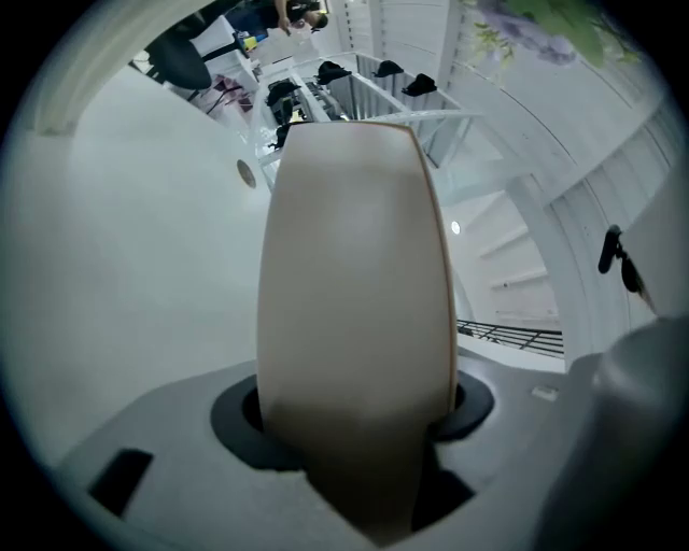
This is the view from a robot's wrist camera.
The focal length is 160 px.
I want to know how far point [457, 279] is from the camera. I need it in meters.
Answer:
6.753 m from the camera.
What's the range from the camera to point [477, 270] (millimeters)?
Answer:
Its depth is about 6324 mm.
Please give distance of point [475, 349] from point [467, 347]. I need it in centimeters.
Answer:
Roughly 27.1 cm in a straight line.
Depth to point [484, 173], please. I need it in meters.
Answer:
About 0.983 m.
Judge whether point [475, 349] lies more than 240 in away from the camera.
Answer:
no
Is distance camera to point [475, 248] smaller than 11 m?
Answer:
yes
